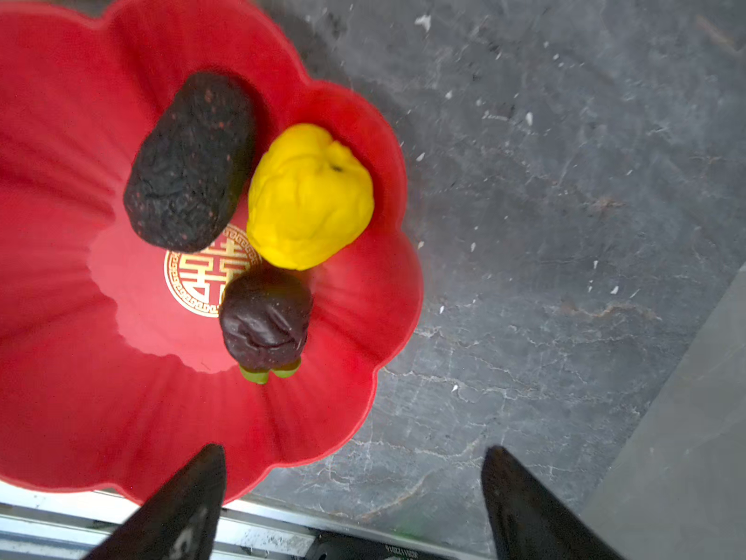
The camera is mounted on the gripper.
1. How much approach distance remains between the fingertips and the red flower-shaped plate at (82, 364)? Answer in a sentence.
Depth-wise, along the approach, the red flower-shaped plate lies in front of the fingers by 86 mm.
2. How far should I advance the hand so its fingertips are level with the yellow lemon? Answer in a sentence.
The gripper's remaining advance to be level with the yellow lemon is 87 mm.
3. In which lateral direction, left or right, does the red flower-shaped plate sit relative to the gripper? Answer in a sentence.
With the gripper as reference, the red flower-shaped plate sits to the left.
4. Should the jaws be shifted right to match up with the yellow lemon?
Nope.
